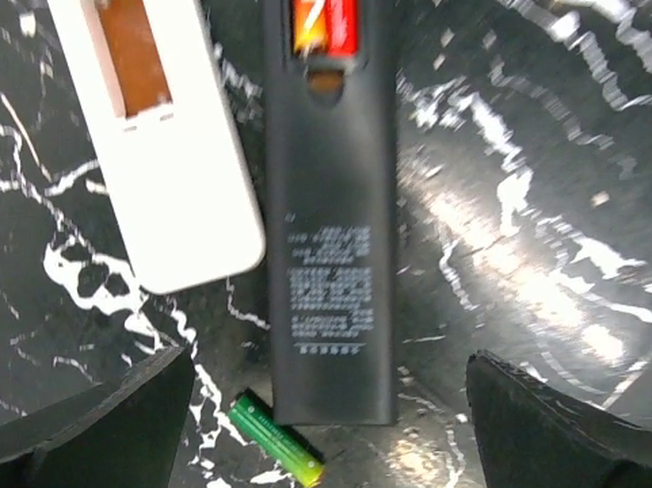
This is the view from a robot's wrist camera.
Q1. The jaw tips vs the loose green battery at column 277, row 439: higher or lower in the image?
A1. higher

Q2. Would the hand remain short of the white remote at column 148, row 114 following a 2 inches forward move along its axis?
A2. yes

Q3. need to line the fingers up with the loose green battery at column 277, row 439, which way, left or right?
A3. left

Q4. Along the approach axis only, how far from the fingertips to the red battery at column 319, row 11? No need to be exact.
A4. ~0.09 meters

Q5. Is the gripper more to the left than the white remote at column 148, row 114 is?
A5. no

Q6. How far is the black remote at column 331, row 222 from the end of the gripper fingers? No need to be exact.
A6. ~0.05 meters

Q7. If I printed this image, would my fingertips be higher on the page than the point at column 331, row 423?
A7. yes

